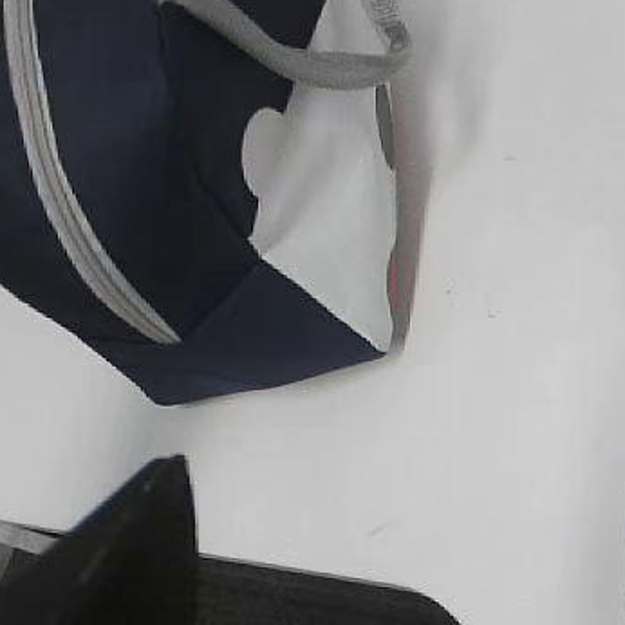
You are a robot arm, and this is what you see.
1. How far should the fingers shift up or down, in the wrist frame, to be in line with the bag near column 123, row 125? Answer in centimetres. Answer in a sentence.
In the wrist camera image, the vertical offset of the bag from the gripper's pointing line is 0.8cm up.
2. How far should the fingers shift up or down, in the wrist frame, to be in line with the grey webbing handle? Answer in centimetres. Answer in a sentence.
In the wrist camera image, the vertical offset of the grey webbing handle from the gripper's pointing line is 1.8cm up.
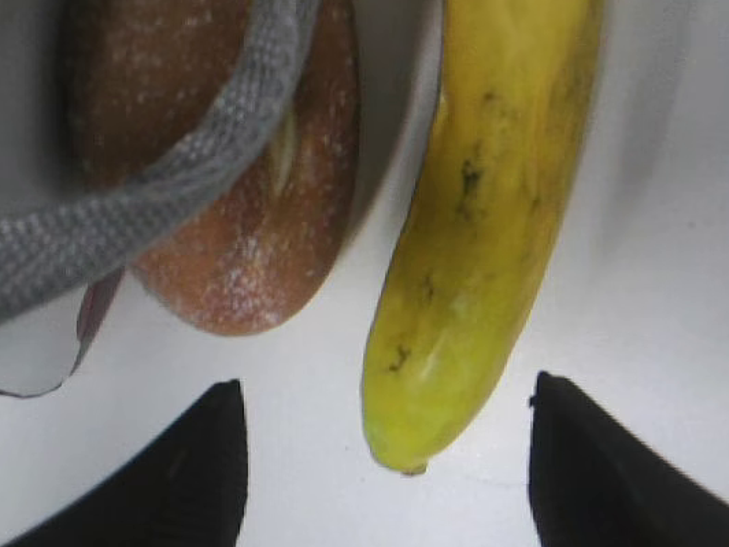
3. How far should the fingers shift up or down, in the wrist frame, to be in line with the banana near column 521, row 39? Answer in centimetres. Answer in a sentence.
In the wrist camera image, the vertical offset of the banana from the gripper's pointing line is 6.1cm up.
